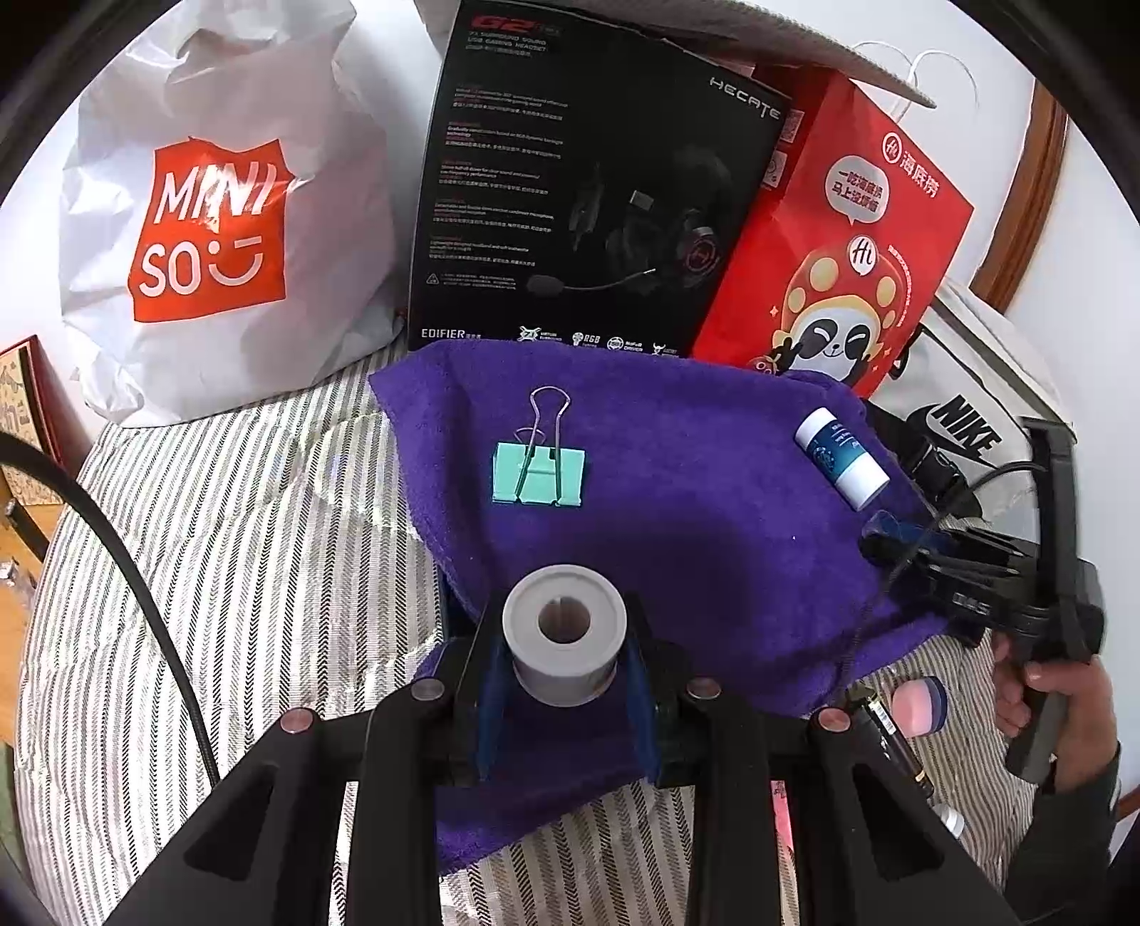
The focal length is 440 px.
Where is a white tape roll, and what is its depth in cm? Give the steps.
Pixel: (563, 618)
Endpoints: (504, 635), (624, 635)
Apparent size = 624 − 504 = 120 px
True size ≈ 2.7 cm
Distance from the camera = focal length × true size / apparent size = 440 × 2.7 / 120 = 9.9 cm
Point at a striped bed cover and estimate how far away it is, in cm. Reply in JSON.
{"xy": [283, 558], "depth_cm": 16.0}
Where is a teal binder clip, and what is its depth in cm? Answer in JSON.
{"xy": [536, 474], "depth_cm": 19.9}
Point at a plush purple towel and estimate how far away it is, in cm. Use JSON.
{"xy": [706, 512], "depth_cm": 22.8}
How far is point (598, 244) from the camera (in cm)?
23.8
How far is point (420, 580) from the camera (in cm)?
17.3
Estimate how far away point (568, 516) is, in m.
0.205
